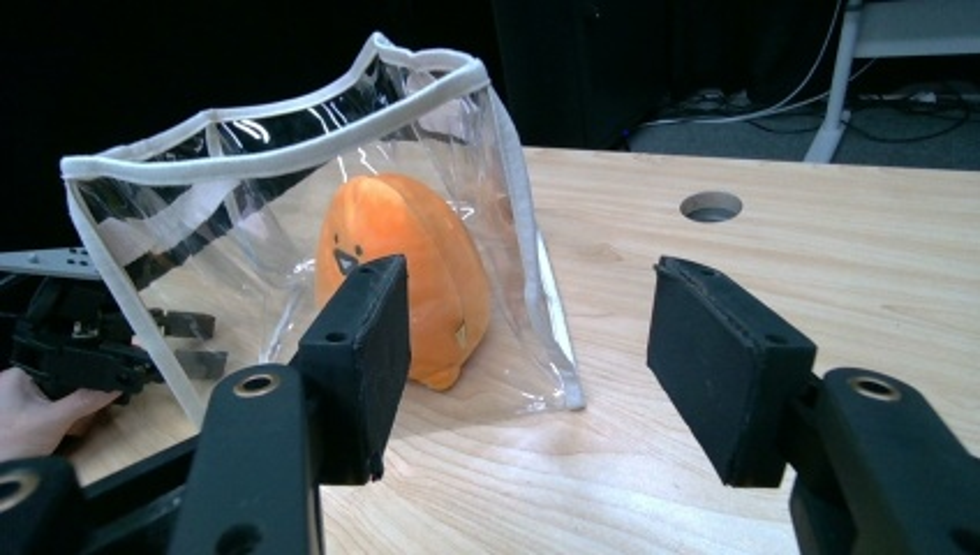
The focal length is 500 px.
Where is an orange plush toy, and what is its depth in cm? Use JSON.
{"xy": [389, 216], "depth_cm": 29.0}
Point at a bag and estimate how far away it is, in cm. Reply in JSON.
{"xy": [199, 202], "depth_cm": 38.0}
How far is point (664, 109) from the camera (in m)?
2.04
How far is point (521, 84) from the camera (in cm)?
162.4
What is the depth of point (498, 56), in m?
1.54
